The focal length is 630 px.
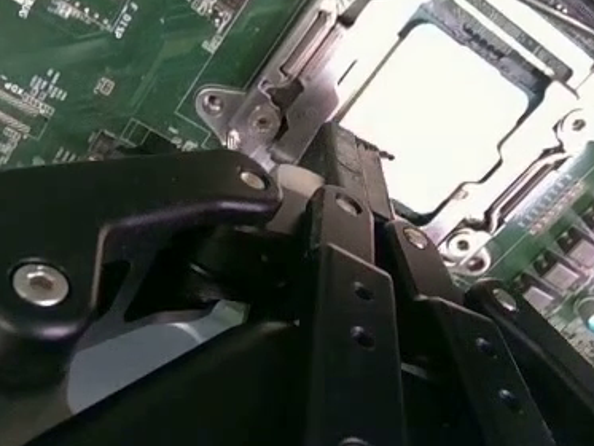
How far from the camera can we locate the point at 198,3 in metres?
0.152

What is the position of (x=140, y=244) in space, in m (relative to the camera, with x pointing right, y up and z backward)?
(-0.023, -0.003, -0.092)

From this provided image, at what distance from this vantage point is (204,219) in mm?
101

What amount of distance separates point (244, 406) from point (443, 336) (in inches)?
1.35

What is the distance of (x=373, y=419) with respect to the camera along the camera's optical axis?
7.1 centimetres

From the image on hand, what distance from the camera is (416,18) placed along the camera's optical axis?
15.1 cm

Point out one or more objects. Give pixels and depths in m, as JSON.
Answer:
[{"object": "cpu", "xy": [441, 110], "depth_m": 0.161}]

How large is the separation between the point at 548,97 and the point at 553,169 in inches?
0.91

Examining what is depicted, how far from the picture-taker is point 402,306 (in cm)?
10.8

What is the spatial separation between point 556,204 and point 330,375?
138 mm

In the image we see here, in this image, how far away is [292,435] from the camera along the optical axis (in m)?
0.068

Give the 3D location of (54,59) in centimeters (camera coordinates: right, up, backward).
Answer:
(-6.2, 4.2, -15.8)

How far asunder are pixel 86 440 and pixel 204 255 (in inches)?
1.91

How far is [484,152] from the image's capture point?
6.69 inches

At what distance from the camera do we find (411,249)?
4.78 inches

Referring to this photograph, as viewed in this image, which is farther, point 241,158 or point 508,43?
point 508,43

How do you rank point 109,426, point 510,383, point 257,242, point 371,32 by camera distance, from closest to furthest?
point 109,426
point 510,383
point 257,242
point 371,32

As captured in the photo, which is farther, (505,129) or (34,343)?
(505,129)
